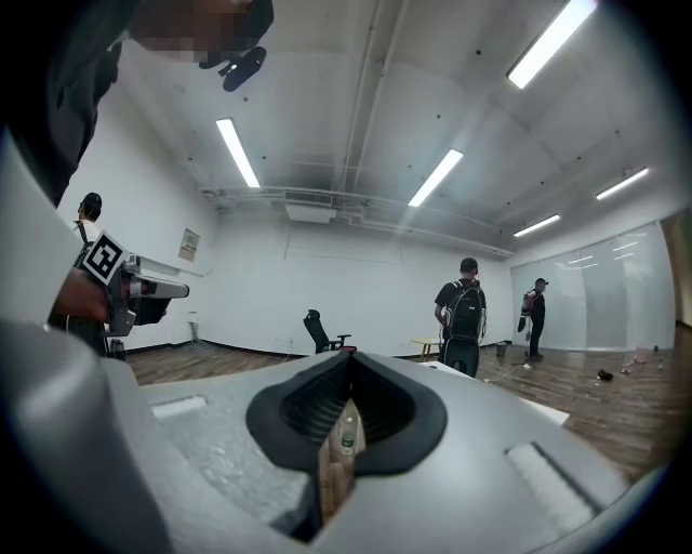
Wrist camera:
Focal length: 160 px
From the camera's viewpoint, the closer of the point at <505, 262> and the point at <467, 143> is the point at <467, 143>.
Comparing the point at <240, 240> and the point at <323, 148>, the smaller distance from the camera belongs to the point at <323, 148>.
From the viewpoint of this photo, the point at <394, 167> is 2.50m away.
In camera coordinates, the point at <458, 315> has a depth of 1.27m.
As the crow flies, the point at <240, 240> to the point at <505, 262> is 7.03m.
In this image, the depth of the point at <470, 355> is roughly 1.16m.
